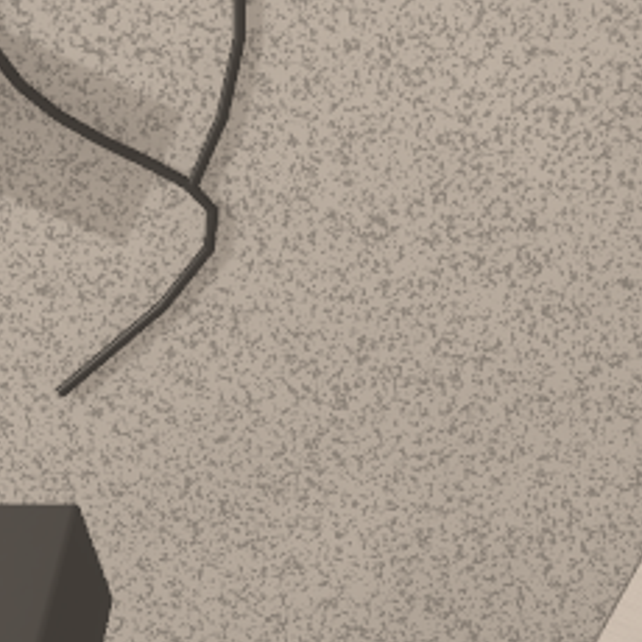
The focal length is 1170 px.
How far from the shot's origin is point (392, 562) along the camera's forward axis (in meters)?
0.380

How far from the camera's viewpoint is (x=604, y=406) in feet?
1.161

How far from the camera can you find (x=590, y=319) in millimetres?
345

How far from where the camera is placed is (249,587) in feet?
1.277
